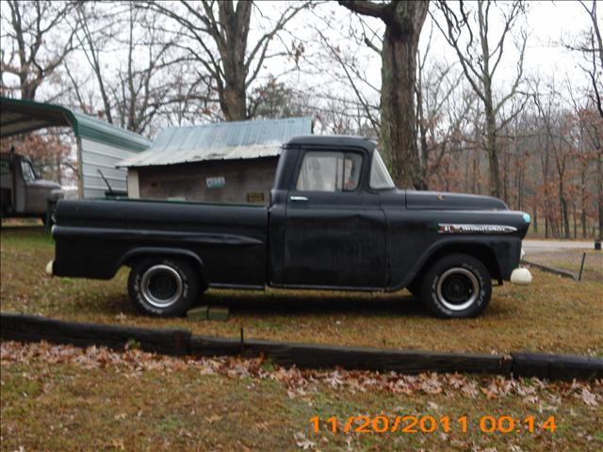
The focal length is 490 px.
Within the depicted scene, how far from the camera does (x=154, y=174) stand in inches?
571

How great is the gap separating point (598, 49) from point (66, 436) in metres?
5.07

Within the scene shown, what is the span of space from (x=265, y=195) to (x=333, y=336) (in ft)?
29.9

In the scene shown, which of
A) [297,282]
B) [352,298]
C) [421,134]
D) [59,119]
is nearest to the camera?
[297,282]

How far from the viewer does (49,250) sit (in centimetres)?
1142

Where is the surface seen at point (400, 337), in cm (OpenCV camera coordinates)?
(102, 115, 499)

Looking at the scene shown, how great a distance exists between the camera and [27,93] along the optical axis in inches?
1147

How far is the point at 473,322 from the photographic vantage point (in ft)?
17.9

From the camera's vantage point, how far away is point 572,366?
409cm

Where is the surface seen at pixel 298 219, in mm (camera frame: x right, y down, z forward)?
(-38, -71, 5598)

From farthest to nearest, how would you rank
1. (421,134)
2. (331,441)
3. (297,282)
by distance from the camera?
(421,134) → (297,282) → (331,441)

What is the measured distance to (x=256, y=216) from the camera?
564 centimetres

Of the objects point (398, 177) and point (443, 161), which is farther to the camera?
point (443, 161)

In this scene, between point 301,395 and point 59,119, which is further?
point 59,119

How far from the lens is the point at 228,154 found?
13.7m

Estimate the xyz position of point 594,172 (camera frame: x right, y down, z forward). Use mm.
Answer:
(2525, -459, 4191)

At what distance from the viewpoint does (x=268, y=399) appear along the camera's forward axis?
3.92m

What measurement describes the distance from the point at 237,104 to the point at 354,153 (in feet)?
50.8

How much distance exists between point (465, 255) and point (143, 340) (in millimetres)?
3681

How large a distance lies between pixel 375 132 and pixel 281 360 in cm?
893

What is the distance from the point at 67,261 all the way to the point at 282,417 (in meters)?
3.59

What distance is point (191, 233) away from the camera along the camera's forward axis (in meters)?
5.71

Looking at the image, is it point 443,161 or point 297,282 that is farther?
point 443,161
